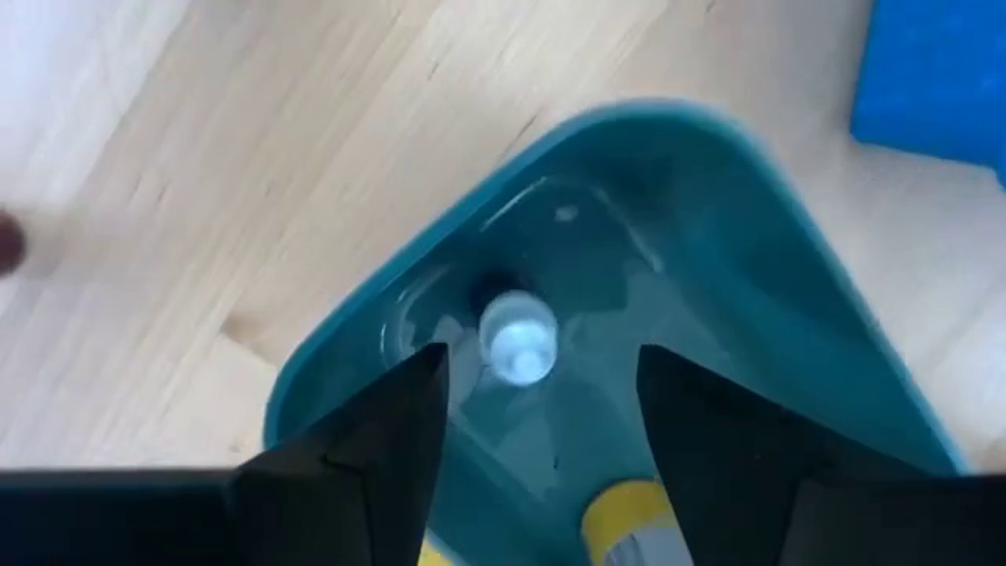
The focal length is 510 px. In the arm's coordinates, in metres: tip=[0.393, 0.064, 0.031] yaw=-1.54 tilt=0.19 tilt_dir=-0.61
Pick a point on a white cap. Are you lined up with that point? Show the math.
White cap: pixel (516, 340)
Where the gripper would land: (550, 367)
Offset right in the image ≈ -0.008 m
Offset up in the image ≈ 0.008 m
Image right, in the arm's axes = (cos(yaw), sin(yaw)) = (cos(-1.54), sin(-1.54)) = (0.031, -1.000)
Image up, in the arm's axes = (-sin(yaw), cos(yaw)) = (1.000, 0.031)
Move = offset right × image right + offset up × image up = -0.008 × (0.031, -1.000) + 0.008 × (1.000, 0.031) = (0.008, 0.008) m
Target = tip + move = (0.393, 0.064) + (0.008, 0.008) = (0.401, 0.072) m
Length of the move = √(0.008² + 0.008²) = 0.011 m
Lined up (within 0.02 m)? 0.011 < 0.02, so yes
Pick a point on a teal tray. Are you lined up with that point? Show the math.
Teal tray: pixel (755, 269)
Where the gripper would land: (550, 367)
Offset right in the image ≈ 0.048 m
Offset up in the image ≈ 0.020 m
Image right, in the arm's axes = (cos(yaw), sin(yaw)) = (cos(-1.54), sin(-1.54)) = (0.031, -1.000)
Image up, in the arm's axes = (-sin(yaw), cos(yaw)) = (1.000, 0.031)
Move = offset right × image right + offset up × image up = 0.048 × (0.031, -1.000) + 0.020 × (1.000, 0.031) = (0.021, -0.047) m
Target = tip + move = (0.393, 0.064) + (0.021, -0.047) = (0.414, 0.017) m
Length of the move = √(0.021² + (-0.047)²) = 0.051 m
Lined up (within 0.02 m)? 0.051 ≥ 0.02, so no
